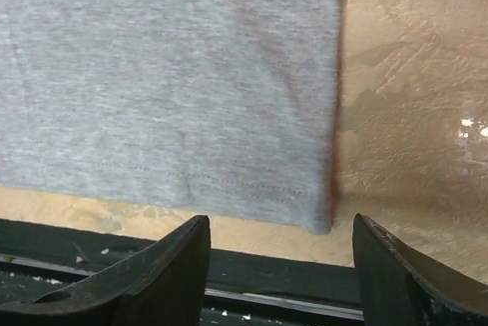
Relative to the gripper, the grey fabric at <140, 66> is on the left.
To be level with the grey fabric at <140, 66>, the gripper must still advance 83 millimeters.
